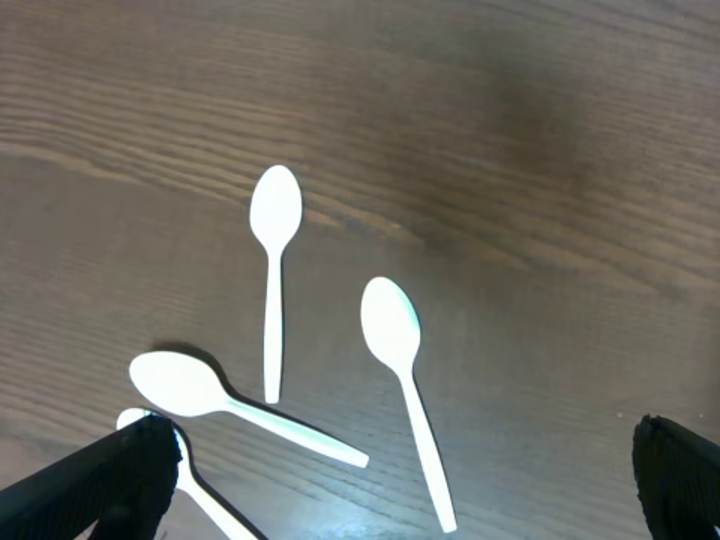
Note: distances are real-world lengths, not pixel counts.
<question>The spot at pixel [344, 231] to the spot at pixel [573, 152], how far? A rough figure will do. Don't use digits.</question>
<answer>Seventeen centimetres.</answer>
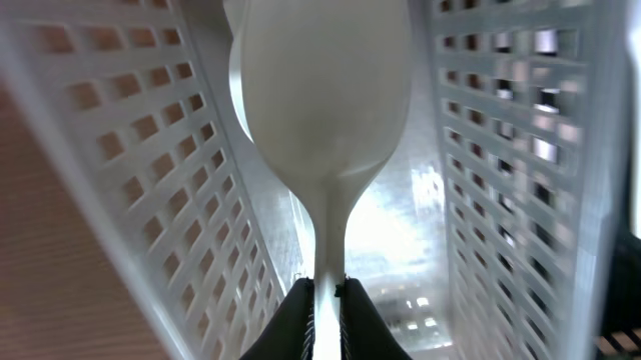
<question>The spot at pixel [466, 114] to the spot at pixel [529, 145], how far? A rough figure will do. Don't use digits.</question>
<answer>Four centimetres.</answer>
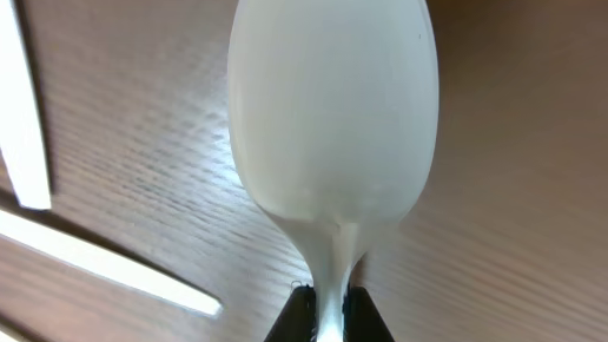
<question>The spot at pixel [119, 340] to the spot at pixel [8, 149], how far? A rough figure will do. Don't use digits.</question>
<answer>Nine centimetres.</answer>
